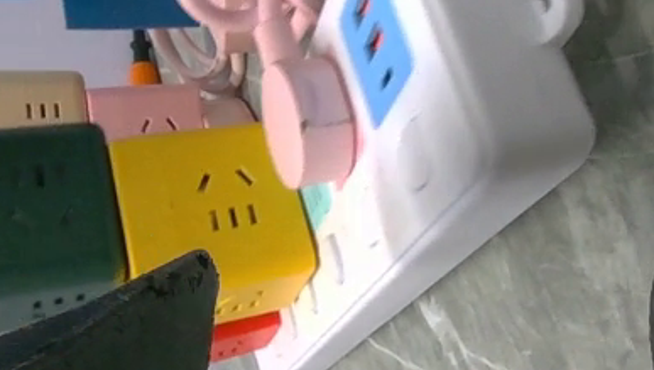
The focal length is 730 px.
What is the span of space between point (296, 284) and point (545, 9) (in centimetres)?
15.1

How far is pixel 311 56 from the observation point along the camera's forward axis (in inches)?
8.75

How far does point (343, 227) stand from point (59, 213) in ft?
0.30

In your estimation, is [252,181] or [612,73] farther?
[252,181]

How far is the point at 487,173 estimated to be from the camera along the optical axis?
0.15m

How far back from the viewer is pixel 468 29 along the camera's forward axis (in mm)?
152

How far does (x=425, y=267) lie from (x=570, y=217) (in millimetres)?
42

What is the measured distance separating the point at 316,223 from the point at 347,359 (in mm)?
137

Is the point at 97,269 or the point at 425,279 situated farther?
the point at 97,269

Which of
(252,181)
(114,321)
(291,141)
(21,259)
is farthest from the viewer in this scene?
(252,181)

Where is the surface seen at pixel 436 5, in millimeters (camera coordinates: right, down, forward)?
(24, -38, 155)

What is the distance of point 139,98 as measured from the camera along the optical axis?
419mm

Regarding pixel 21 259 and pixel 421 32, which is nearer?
pixel 421 32

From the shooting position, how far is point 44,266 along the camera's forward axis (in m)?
0.24

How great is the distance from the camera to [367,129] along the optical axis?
19.5cm

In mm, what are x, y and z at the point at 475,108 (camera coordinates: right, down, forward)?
(31, -16, 147)

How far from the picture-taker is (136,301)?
0.12 m

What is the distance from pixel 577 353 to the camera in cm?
19.9

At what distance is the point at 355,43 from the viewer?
0.19 m

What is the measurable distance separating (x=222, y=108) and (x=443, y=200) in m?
0.30

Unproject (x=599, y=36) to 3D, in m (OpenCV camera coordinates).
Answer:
(0.067, -0.037, 0.172)

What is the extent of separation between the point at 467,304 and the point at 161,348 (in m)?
0.15

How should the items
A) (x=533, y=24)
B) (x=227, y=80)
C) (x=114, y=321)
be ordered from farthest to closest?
(x=227, y=80)
(x=533, y=24)
(x=114, y=321)
